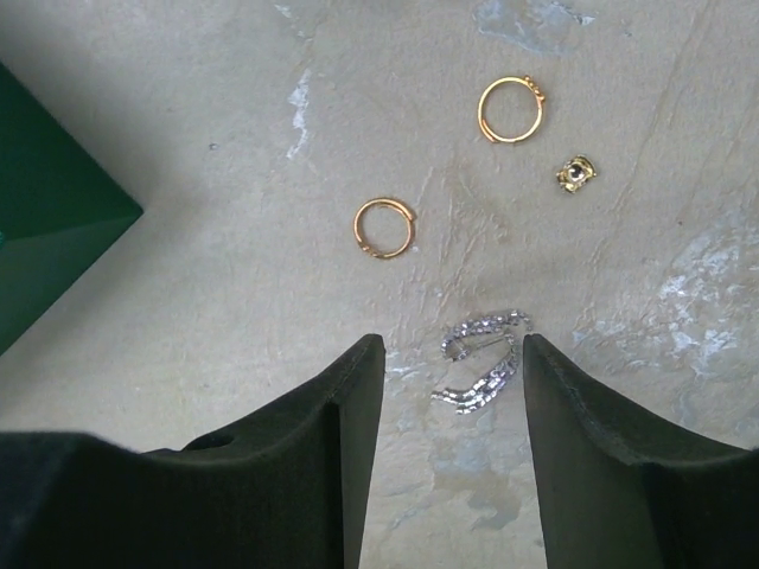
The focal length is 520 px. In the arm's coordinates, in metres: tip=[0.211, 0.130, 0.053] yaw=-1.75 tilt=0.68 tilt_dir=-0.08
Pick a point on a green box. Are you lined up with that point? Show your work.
Green box: at (51, 210)
Going straight down, the gripper lands at: (463, 307)
Error right in the image ~ -0.124 m
Error up in the image ~ 0.038 m
Image right, in the arm's axes = (cos(yaw), sin(yaw)) = (cos(-1.75), sin(-1.75)) = (-0.178, -0.984)
Image up, in the arm's axes = (-sin(yaw), cos(yaw)) = (0.984, -0.178)
Move = error right * image right + error up * image up = -0.124 * (-0.178, -0.984) + 0.038 * (0.984, -0.178) = (0.059, 0.115) m
Goal = tip + move = (0.211, 0.130) + (0.059, 0.115) = (0.270, 0.245) m
Length of the move = sqrt(0.059**2 + 0.115**2) = 0.129 m
Lined up (within 0.02 m)? 0.129 >= 0.02, so no
